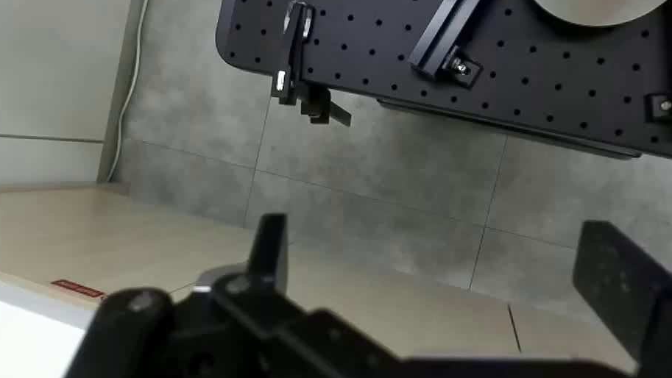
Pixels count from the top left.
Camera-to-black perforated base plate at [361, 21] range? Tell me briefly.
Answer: Roughly 0.54 metres.
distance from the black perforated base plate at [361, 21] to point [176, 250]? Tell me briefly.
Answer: Around 0.60 metres, point to point.
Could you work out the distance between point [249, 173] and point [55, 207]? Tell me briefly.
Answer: Straight line: 0.49 metres.
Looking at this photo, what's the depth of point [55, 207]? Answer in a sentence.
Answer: The depth is 1.10 metres.
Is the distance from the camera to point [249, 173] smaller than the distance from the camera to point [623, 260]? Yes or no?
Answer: no
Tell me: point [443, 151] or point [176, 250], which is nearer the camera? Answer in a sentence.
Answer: The nearer one is point [176, 250].
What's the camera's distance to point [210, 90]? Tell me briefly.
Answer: Looks like 1.46 metres.
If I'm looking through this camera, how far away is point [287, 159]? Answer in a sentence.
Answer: I'd estimate 1.41 metres.
